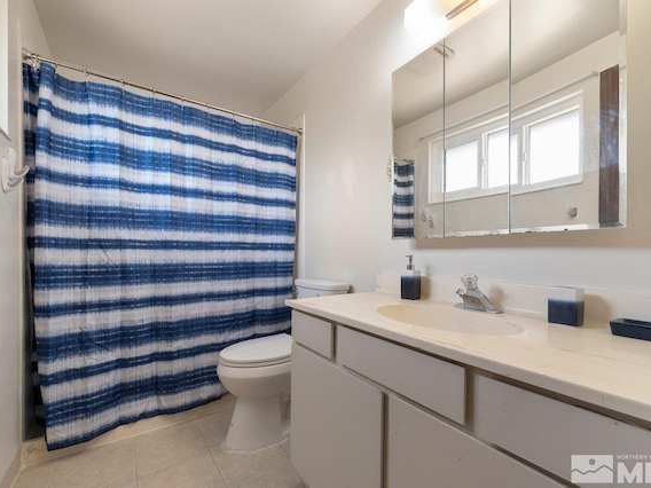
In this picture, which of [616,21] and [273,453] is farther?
[273,453]

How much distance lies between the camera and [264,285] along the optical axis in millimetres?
2069

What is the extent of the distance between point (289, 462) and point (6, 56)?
215cm

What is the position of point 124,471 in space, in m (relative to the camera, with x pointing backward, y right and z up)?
(-1.31, -0.92, -1.04)

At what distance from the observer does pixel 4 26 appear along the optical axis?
3.79 ft

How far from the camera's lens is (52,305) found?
4.51 ft

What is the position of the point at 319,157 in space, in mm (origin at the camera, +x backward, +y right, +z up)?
(-2040, -45, 616)

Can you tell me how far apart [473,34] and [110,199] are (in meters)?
1.90

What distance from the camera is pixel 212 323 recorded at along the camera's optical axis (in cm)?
187

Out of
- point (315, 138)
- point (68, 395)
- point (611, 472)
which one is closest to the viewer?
point (611, 472)

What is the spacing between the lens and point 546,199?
0.95m

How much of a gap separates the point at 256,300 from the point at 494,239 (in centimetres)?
153

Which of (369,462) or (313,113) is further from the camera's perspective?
(313,113)

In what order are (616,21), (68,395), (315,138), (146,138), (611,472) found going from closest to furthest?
(611,472) < (616,21) < (68,395) < (146,138) < (315,138)

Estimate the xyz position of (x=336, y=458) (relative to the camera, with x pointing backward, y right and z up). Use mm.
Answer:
(-955, 36, -712)

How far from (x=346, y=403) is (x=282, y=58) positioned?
2.10 meters

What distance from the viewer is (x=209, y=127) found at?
186 cm

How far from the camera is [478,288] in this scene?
3.55ft

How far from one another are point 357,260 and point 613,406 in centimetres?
129

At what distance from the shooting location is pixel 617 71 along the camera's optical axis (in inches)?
31.7

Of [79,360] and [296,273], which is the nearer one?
[79,360]

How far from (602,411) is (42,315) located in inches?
78.5

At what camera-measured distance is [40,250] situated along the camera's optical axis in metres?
1.36
